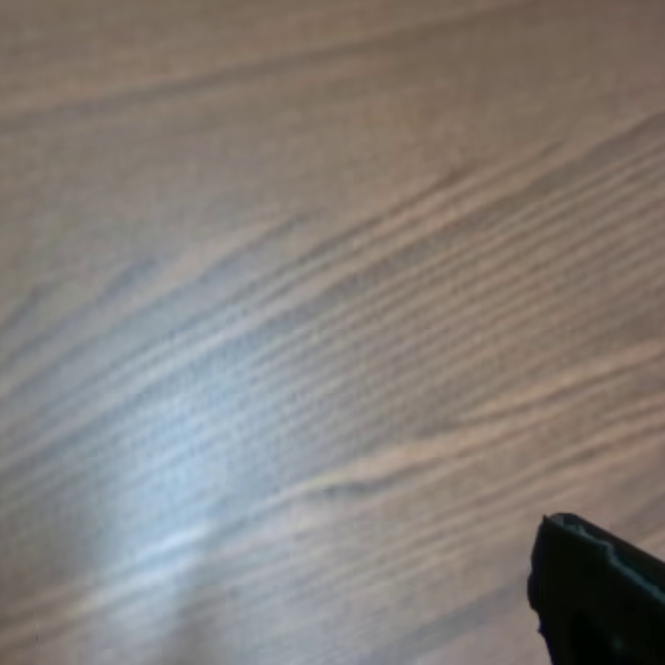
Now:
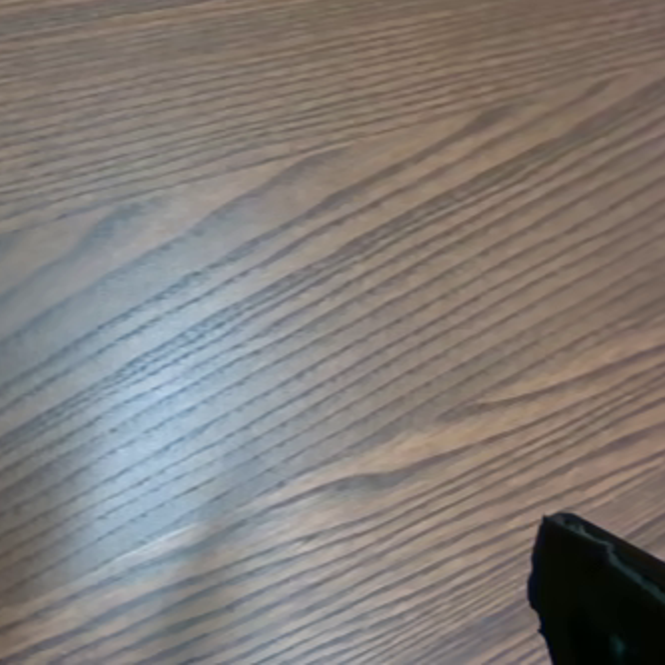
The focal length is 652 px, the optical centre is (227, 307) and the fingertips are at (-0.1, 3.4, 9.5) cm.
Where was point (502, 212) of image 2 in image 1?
[469, 256]
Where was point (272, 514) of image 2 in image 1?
[269, 516]
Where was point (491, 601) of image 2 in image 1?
[464, 593]
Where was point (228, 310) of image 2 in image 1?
[230, 344]
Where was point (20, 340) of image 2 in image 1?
[58, 370]
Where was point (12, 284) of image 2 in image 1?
[52, 325]
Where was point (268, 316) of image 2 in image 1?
[264, 348]
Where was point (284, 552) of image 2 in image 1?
[280, 548]
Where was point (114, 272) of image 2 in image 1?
[135, 314]
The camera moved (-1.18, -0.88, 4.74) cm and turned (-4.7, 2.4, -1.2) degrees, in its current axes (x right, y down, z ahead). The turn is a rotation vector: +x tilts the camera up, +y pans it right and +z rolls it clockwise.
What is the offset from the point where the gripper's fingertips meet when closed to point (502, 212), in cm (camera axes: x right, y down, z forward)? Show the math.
Match in image 1: (469, 256)
Lens distortion: small
Without the rotation = (469, 256) rotated by (4.7, -2.4, 1.2) degrees = (442, 208)
Parallax in x = 442 - 502 = -60 px
Pixels from centre = 442 - 227 = 215 px
Depth = (focal length × move right - pixels from centre × move ahead) / parallax = (652 × (-1.18) - 215 × 4.74) / (-60) = (-769.36 - 1019.1) / (-60) = -1788.46 / (-60) = 29.8 cm
Right of the camera = (x - centre x) × depth / focal length = (502 - 227) × 29.8 / 652 = 12.6 cm
Down from the camera = (y - centre y) × depth / focal length = (212 - 307) × 29.8 / 652 = -4.3 cm
From the fingertips = (right, down, depth) - fingertips = (12.6, -4.3, 29.8) - (-0.1, 3.4, 9.5) = (12.7, -7.7, 20.3) cm
Is that point where the fingertips would close? no
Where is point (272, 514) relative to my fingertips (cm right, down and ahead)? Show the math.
Match in image 1: (269, 516)
Lens distortion: small
Without the rotation = (269, 516) rotated by (4.7, -2.4, 1.2) degrees = (237, 459)
Parallax in y = 459 - 514 = -55 px
Pixels from centre = 459 - 307 = 152 px
Depth = (focal length × move down - pixels from centre × move ahead) / parallax = (652 × (-0.88) - 152 × 4.74) / (-55) = (-573.76 - 720.48) / (-55) = -1294.24 / (-55) = 23.5 cm
Right of the camera = (x - centre x) × depth / focal length = (272 - 227) × 23.5 / 652 = 1.6 cm
Down from the camera = (y - centre y) × depth / focal length = (514 - 307) × 23.5 / 652 = 7.5 cm
From the fingertips = (right, down, depth) - fingertips = (1.6, 7.5, 23.5) - (-0.1, 3.4, 9.5) = (1.7, 4.1, 14.0) cm
Is that point where the fingertips would close? no
